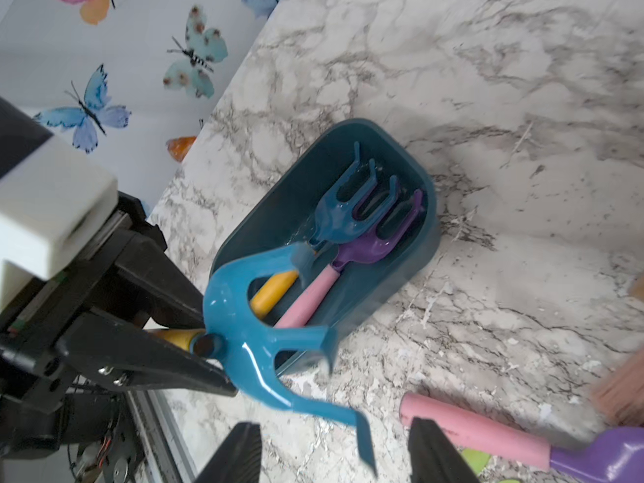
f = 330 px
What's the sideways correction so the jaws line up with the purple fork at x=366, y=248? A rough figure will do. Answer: Best guess: 4 cm to the right.
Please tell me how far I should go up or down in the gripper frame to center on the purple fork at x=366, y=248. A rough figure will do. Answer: It's 5 cm down in the gripper's frame.
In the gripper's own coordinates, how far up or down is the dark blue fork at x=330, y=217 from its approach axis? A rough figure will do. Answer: Go 3 cm down.
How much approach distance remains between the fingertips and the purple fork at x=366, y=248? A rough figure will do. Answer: The purple fork at x=366, y=248: 23 cm.
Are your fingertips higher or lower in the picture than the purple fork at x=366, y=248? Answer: The fingertips are lower in the picture.
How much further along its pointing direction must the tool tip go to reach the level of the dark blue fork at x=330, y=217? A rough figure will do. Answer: Around 27 cm to go.
